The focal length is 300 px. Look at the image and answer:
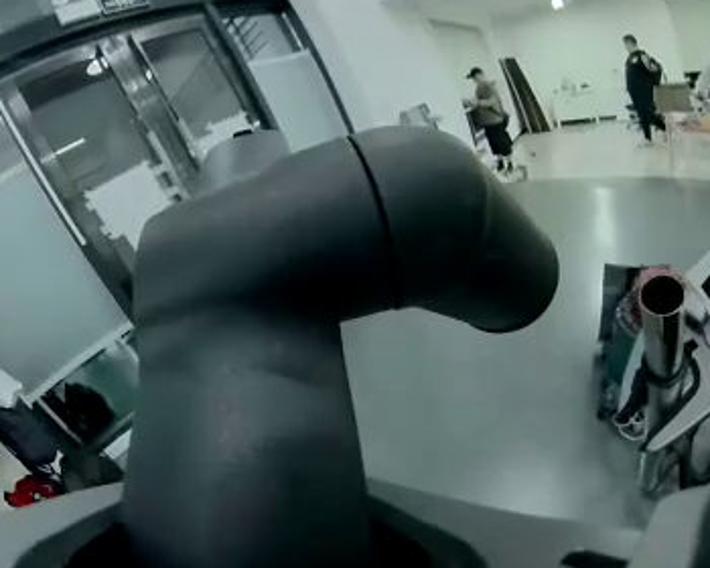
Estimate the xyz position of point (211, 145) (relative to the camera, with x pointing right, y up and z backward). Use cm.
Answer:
(-96.8, 105.5, -199.9)

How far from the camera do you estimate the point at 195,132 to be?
1.898 metres

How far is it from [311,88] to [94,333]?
2872 millimetres

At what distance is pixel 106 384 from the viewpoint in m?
1.495

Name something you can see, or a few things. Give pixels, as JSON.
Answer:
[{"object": "grey elbow", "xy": [285, 337]}]

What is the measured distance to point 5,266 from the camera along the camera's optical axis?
99.7 centimetres

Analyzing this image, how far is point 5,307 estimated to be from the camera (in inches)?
39.09

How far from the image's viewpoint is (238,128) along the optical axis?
7.109 feet

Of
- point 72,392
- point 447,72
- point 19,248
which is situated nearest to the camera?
point 19,248

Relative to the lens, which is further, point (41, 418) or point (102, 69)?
point (102, 69)

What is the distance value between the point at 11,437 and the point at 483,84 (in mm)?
6472

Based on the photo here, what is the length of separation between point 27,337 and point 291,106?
278.8 cm

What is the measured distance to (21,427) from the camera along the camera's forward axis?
68.4 cm

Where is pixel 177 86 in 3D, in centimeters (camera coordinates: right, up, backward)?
(-112.8, 147.4, -176.7)

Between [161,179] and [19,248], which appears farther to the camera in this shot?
[161,179]

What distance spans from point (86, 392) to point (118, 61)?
2301 millimetres

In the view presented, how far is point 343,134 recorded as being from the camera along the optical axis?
3110mm

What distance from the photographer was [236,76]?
2.127 m
